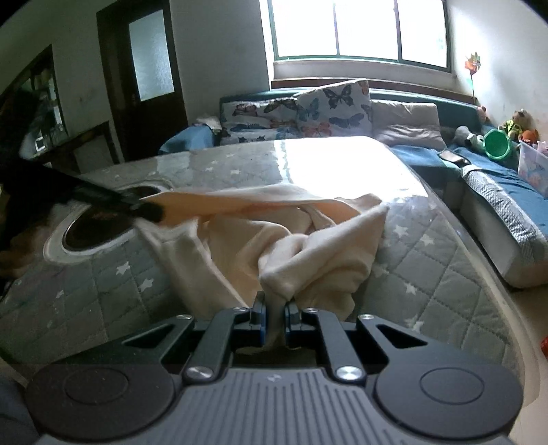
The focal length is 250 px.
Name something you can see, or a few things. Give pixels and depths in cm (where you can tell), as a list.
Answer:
- table cloth [427,267]: 24.9 cm
- green bucket [498,144]

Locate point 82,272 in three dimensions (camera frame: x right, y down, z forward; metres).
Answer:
(-0.287, 0.054, 0.298)

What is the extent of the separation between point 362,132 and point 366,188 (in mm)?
1599

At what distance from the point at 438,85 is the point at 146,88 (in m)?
3.304

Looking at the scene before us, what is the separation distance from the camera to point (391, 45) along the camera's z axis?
6.597 feet

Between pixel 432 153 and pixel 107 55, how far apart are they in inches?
121.87

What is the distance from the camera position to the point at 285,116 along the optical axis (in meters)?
1.774

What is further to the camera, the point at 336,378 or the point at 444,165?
the point at 444,165

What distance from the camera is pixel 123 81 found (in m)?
2.016

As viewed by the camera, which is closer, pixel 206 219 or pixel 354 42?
pixel 206 219

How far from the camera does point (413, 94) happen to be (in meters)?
1.750

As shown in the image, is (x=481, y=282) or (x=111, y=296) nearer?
(x=481, y=282)

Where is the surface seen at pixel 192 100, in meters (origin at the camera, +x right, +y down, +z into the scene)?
(-0.742, -1.236, 1.980)

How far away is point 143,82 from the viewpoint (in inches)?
85.56

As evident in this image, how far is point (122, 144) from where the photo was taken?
2260 millimetres

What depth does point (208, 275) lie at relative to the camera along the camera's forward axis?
6.18 inches

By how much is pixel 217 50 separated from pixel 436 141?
6.304 ft

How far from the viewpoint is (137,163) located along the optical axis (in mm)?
712
